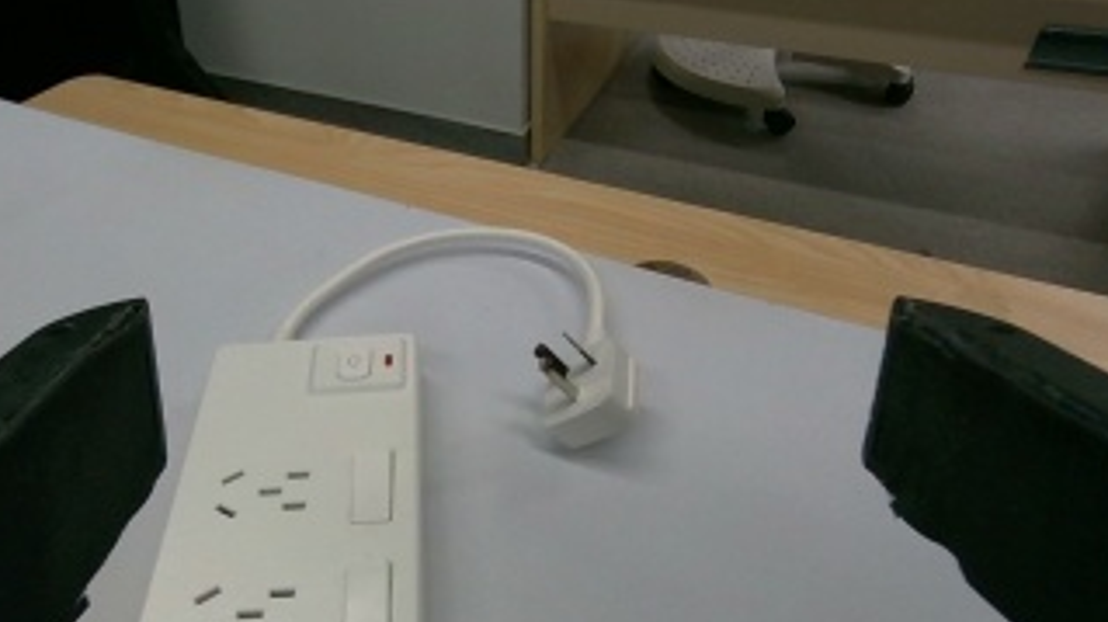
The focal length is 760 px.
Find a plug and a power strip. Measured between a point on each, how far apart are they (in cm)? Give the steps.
Plug: at (588, 411), depth ≈ 27.8 cm
Power strip: at (286, 595), depth ≈ 23.0 cm
Offset across the image ≈ 11.2 cm
Depth offset = 27.8 - 23.0 = 4.8 cm
Straight-line distance = √(offset across the image² + depth offset²) = √(11.2² + 4.8²) = 12.2 cm
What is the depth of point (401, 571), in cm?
23.3
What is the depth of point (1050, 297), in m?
0.37
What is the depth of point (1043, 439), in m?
0.07
